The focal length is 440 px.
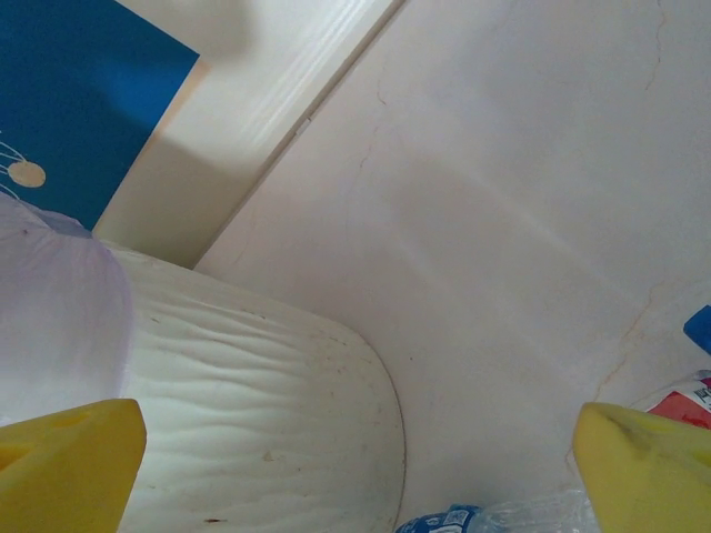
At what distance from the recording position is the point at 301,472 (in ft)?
0.759

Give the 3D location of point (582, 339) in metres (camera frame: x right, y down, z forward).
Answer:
(0.130, 0.041, 0.245)

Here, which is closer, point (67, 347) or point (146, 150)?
point (67, 347)

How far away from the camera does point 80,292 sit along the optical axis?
172 mm

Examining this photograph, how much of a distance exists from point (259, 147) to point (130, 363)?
1.417ft

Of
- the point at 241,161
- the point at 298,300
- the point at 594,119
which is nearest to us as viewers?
the point at 594,119

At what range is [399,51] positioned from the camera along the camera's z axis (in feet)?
1.417

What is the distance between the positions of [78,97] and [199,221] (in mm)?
212

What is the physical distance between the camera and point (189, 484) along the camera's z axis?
0.183 meters

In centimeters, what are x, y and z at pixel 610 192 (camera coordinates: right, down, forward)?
(15.2, -4.4, 25.6)

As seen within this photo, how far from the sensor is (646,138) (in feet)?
0.823

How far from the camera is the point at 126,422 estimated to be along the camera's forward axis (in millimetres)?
88

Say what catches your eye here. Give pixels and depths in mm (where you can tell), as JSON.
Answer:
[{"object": "blue-labelled bottle", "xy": [467, 520]}, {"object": "bin", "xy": [256, 411], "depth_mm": 219}]

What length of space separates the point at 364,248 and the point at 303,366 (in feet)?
0.504

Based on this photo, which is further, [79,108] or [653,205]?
[79,108]

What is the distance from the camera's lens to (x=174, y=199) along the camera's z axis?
576 millimetres

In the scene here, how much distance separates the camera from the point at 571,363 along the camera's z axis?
0.807 ft

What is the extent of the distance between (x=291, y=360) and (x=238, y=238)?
33.0 centimetres
